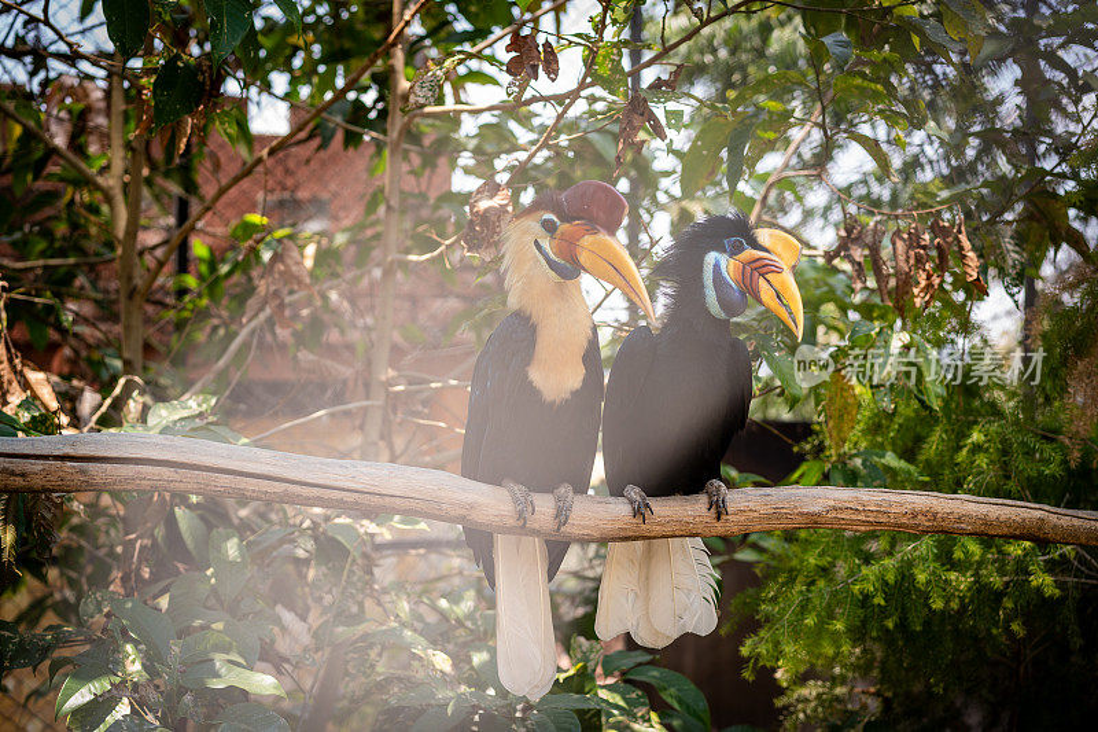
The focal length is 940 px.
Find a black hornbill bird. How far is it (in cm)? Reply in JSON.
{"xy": [544, 404], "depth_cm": 140.4}
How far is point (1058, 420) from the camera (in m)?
1.894
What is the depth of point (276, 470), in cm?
129.5
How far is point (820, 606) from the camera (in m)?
1.827
